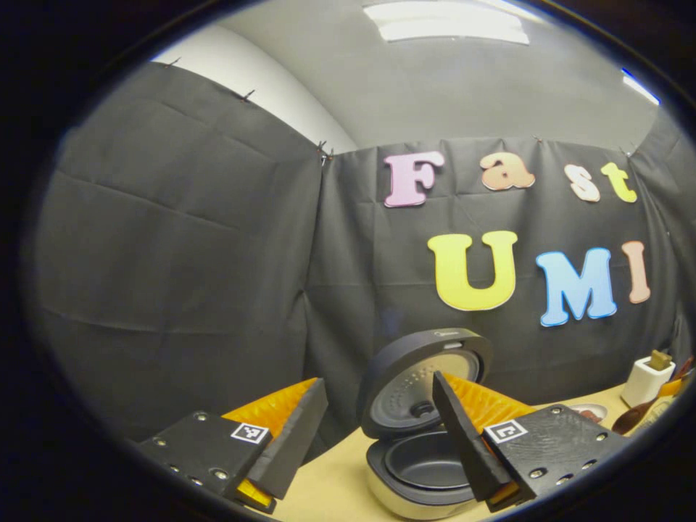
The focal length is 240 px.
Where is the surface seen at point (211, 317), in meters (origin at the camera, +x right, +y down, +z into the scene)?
(-0.453, 0.202, 0.643)

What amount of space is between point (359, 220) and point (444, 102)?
2220 millimetres

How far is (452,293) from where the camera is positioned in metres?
0.76

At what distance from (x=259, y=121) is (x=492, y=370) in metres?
1.58

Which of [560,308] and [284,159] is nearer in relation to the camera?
[560,308]

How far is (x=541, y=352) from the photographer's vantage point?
54.8 cm

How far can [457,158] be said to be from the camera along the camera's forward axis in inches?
37.12

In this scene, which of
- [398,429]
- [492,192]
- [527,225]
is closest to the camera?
[398,429]

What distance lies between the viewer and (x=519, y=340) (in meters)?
0.61

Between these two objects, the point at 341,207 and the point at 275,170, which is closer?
the point at 275,170

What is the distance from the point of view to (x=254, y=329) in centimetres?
76.5

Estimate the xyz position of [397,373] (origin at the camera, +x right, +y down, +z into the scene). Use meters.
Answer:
(0.062, 0.171, 0.271)

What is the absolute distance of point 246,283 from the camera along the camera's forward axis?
2.589 feet

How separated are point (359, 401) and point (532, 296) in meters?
0.74

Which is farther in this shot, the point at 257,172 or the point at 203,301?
the point at 257,172

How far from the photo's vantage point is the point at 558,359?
0.50m

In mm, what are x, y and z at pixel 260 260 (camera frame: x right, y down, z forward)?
(-343, -2, 861)

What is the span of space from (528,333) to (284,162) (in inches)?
53.61

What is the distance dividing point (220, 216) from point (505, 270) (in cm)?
104.7

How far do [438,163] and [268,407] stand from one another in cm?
117.0

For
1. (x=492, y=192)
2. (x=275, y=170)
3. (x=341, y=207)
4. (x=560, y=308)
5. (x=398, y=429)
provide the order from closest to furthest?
1. (x=398, y=429)
2. (x=560, y=308)
3. (x=492, y=192)
4. (x=275, y=170)
5. (x=341, y=207)

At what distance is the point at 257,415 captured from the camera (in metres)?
0.09

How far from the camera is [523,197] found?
738 mm
